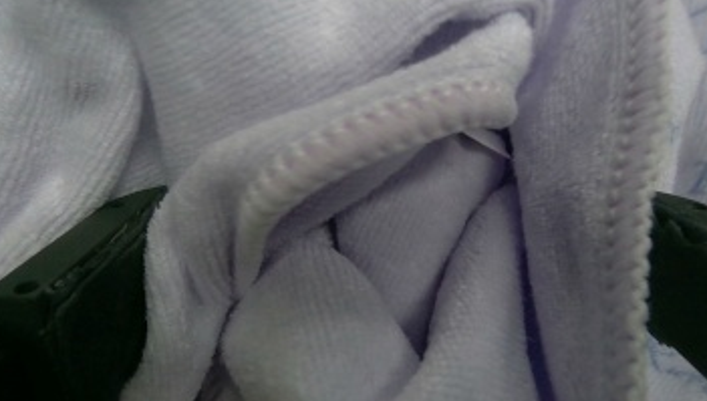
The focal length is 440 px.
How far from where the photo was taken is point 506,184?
0.286 ft

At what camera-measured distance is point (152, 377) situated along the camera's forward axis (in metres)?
0.07

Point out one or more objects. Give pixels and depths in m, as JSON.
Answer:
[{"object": "cloth", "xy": [327, 156], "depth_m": 0.062}]

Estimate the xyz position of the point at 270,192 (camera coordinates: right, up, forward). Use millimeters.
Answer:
(-12, 1, 63)

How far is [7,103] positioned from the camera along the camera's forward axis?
0.08 metres

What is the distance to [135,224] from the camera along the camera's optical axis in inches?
2.92

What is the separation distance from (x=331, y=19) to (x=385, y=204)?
3.3 cm

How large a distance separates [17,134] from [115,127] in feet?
0.06

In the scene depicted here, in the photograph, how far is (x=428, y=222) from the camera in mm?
81

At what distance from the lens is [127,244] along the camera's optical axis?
0.227 ft

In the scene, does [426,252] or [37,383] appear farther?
[426,252]

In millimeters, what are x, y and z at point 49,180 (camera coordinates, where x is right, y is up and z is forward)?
(-59, 4, 83)

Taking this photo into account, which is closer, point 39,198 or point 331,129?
point 331,129

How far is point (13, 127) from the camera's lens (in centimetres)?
8.1

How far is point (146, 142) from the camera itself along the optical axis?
3.37 inches

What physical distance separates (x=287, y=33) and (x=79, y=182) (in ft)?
0.16
